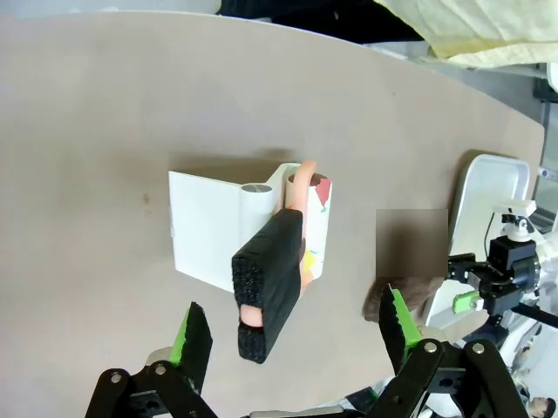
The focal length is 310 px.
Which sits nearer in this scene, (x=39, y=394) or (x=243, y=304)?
(x=243, y=304)

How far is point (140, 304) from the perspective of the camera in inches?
12.09

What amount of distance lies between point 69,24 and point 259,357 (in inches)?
11.91

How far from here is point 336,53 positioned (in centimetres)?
29.7

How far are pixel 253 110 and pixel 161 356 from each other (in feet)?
0.79

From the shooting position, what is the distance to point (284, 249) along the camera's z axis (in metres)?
0.19

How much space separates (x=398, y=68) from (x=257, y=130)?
197mm

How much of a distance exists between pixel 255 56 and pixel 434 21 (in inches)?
10.03

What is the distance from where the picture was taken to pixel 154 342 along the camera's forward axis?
1.086ft

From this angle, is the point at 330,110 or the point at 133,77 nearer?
the point at 133,77

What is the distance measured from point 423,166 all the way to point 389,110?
0.11m

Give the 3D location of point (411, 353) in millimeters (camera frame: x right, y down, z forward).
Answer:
(43, 44, 95)

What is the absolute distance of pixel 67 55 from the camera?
0.19m

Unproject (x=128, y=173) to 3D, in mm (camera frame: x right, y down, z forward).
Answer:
(-140, -46, 256)

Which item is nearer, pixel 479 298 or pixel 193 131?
pixel 193 131

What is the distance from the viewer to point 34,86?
18.6cm

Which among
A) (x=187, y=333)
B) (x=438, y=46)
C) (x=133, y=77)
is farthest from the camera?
(x=438, y=46)

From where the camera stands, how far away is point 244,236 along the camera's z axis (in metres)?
0.23

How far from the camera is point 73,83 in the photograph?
0.20 m

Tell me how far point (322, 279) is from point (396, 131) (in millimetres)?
213

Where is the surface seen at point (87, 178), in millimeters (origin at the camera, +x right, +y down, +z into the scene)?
(-175, -41, 240)

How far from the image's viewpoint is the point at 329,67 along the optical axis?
0.30 m

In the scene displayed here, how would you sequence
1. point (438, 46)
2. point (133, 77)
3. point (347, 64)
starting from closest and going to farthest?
point (133, 77), point (347, 64), point (438, 46)
